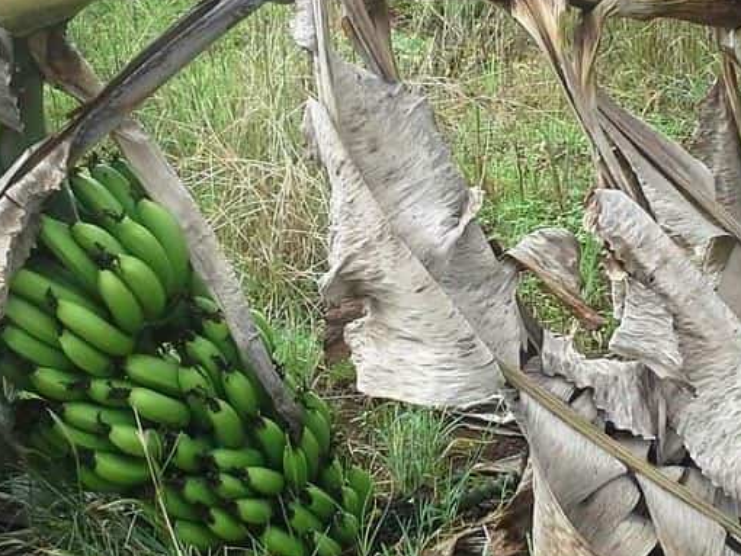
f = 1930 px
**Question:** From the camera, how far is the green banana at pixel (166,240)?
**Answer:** Around 289.2 centimetres.

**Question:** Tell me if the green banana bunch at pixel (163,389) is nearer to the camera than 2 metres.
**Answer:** no

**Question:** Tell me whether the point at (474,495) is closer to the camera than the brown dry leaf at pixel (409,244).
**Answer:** no

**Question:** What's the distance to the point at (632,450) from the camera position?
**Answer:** 285.9 centimetres or so.

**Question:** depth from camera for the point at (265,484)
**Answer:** The depth is 296.3 centimetres.

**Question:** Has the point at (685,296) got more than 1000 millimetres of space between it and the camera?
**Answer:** yes

